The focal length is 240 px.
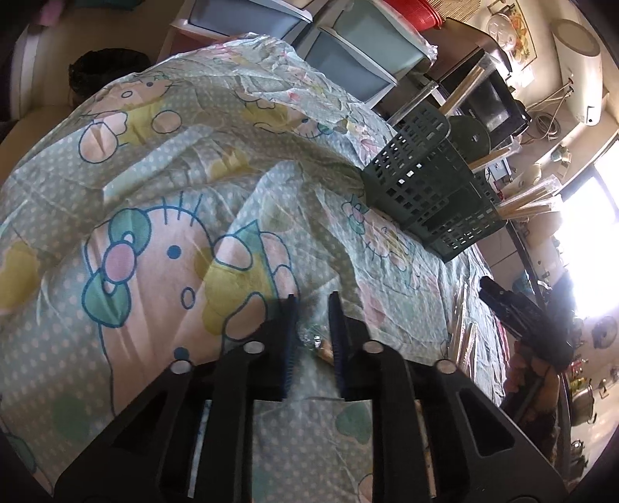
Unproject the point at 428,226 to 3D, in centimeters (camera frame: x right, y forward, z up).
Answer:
(14.4, 26.2, 2.4)

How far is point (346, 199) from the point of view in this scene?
21.1cm

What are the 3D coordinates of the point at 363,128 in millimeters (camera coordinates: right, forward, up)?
(99, 388, 214)

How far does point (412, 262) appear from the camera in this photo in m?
0.233

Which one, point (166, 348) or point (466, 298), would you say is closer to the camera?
point (166, 348)

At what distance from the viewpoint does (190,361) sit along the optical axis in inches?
3.11

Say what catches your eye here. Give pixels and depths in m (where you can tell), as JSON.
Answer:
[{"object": "microwave", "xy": [491, 105]}, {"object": "green slotted utensil basket", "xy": [422, 182], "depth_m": 0.212}, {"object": "cartoon-print tablecloth", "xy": [155, 240], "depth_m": 0.090}]

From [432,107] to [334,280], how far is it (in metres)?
0.205

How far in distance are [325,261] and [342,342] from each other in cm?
7.8

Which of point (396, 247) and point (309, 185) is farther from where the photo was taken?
point (396, 247)

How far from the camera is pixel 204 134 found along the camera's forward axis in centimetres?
14.5

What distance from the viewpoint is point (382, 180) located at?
0.235m

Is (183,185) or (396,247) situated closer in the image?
(183,185)

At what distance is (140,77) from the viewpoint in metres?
0.132

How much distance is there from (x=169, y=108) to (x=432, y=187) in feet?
0.816

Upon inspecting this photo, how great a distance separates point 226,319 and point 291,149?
6.09 inches

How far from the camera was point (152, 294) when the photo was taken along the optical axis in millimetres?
82

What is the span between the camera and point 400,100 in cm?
100.2
